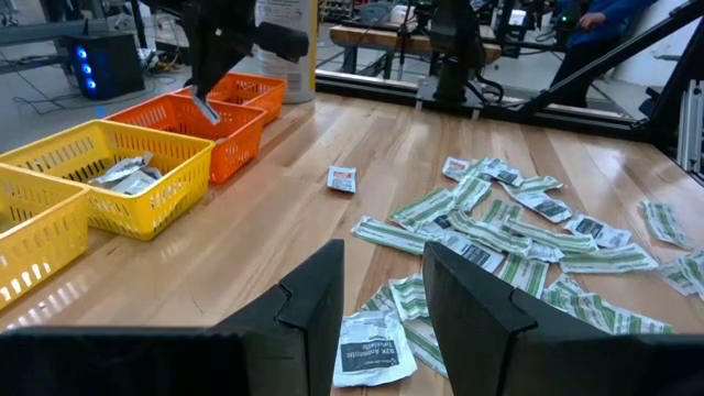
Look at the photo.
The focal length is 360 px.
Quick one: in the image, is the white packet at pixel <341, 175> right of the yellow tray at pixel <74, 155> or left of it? Right
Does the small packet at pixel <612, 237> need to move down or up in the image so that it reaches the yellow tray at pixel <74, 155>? Up
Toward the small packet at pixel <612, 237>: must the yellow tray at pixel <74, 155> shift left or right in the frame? Right
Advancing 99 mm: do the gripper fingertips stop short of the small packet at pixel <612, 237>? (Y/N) Y
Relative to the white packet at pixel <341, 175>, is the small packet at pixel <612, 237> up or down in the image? Down
